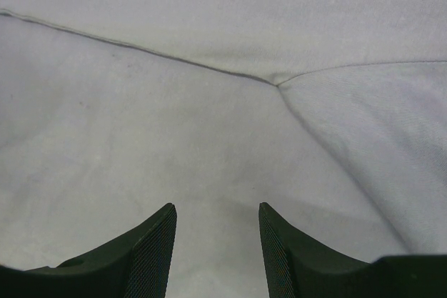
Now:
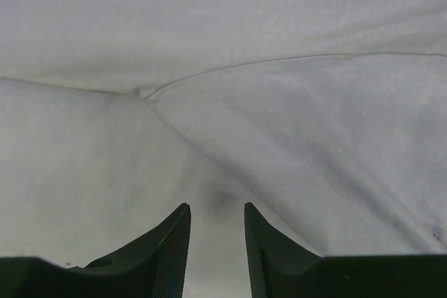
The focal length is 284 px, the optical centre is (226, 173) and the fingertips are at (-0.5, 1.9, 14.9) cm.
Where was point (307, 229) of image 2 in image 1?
[414, 234]
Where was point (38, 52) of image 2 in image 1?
[200, 38]
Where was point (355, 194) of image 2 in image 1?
out of view
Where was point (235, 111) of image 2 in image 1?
[361, 105]
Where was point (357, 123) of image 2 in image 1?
out of view
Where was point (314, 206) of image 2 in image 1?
[426, 212]
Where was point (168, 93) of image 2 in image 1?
[299, 82]
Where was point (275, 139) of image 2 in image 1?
[396, 137]
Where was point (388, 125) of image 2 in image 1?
out of view
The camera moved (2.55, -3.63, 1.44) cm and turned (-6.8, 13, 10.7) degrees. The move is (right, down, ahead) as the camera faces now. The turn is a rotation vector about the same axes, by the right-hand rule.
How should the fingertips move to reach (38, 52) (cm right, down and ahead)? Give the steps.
In image 1: (200, 38)
Lens distortion: small
Corrected for the turn = (200, 38) rotated by (6.8, -13, -10.7) degrees = (96, -1)
Shift in x = 96 - 38 = 58 px
Pixels from centre = 96 - 226 = -130 px
Depth = (focal length * move right - pixels from centre * move ahead) / shift = (284 * 2.55 - (-130) * 1.44) / 58 = (724.2 - (-187.2)) / 58 = 911.4 / 58 = 15.7 cm
Right of the camera ≈ -10.6 cm
Down from the camera ≈ -6.8 cm
Offset = (right, down, depth) - fingertips = (-10.6, -6.8, 15.7) - (-0.5, 1.9, 14.9) = (-10.1, -8.7, 0.8) cm
Between the fingers? no
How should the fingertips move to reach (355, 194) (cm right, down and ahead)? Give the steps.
In image 1: out of view, so can't triangulate
Estimated depth ≈ 17.8 cm
Right of the camera = (x - centre x) * depth / focal length = (355 - 226) * 17.8 / 284 = 8.1 cm
Down from the camera = (y - centre y) * depth / focal length = (194 - 173) * 17.8 / 284 = 1.3 cm
Offset = (right, down, depth) - fingertips = (8.1, 1.3, 17.8) - (-0.5, 1.9, 14.9) = (8.6, -0.6, 2.9) cm
Between the fingers? no
